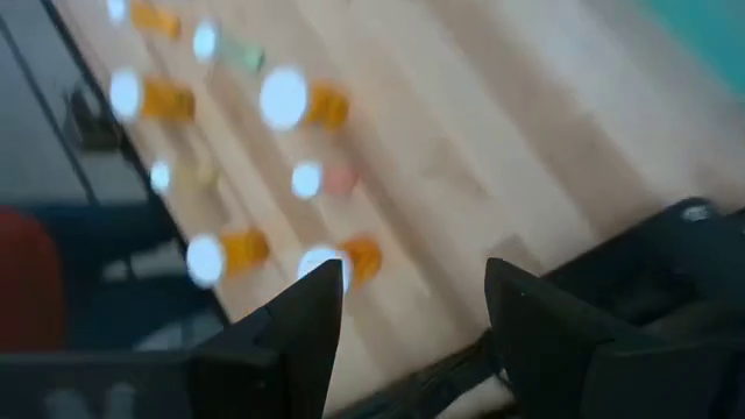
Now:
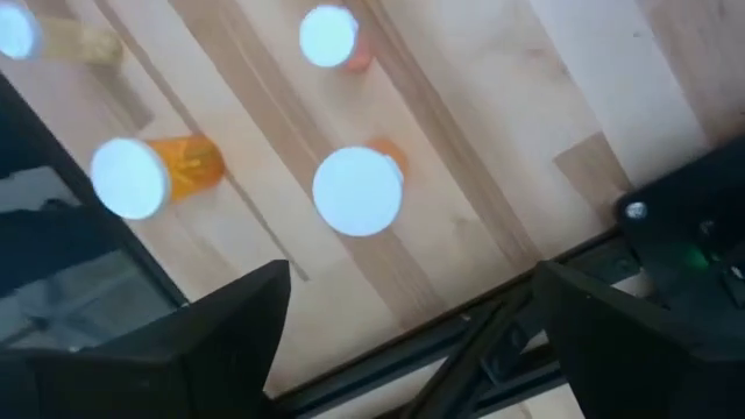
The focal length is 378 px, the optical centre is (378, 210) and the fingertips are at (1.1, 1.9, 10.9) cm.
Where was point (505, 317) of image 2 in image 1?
[439, 374]
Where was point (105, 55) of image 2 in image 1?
[209, 181]
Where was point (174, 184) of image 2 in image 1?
[229, 261]
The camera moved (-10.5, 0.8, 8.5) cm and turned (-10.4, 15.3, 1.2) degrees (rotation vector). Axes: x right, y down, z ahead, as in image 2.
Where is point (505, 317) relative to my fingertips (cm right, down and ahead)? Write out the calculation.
Match in image 1: (439, 374)
Lens distortion: small
Corrected for the turn = (439, 374) rotated by (10.4, -15.3, -1.2) degrees = (339, 296)
Disparity in x = 339 - 505 = -166 px
Pixels from centre = 339 - 378 = -39 px
Depth = (focal length · move right - pixels from centre · move ahead) / disparity = (378 · (-10.5) - (-39) · 8.5) / (-166) = (-3969 - (-331.5)) / (-166) = -3637.5 / (-166) = 21.9 cm
Right of the camera = (x - centre x) · depth / focal length = (505 - 378) · 21.9 / 378 = 7.4 cm
Down from the camera = (y - centre y) · depth / focal length = (317 - 210) · 21.9 / 378 = 6.2 cm
From the fingertips = (right, down, depth) - fingertips = (7.4, 6.2, 21.9) - (1.1, 1.9, 10.9) = (6.3, 4.3, 11.0) cm
Is that point where the fingertips would close? no
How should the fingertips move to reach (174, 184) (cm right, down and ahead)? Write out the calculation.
Match in image 1: (229, 261)
Lens distortion: small
Corrected for the turn = (229, 261) rotated by (10.4, -15.3, -1.2) degrees = (98, 199)
Disparity in x = 98 - 174 = -76 px
Pixels from centre = 98 - 378 = -280 px
Depth = (focal length · move right - pixels from centre · move ahead) / disparity = (378 · (-10.5) - (-280) · 8.5) / (-76) = (-3969 - (-2380)) / (-76) = -1589 / (-76) = 20.9 cm
Right of the camera = (x - centre x) · depth / focal length = (174 - 378) · 20.9 / 378 = -11.3 cm
Down from the camera = (y - centre y) · depth / focal length = (184 - 210) · 20.9 / 378 = -1.4 cm
From the fingertips = (right, down, depth) - fingertips = (-11.3, -1.4, 20.9) - (1.1, 1.9, 10.9) = (-12.4, -3.3, 10.0) cm
Is that point where the fingertips would close? no
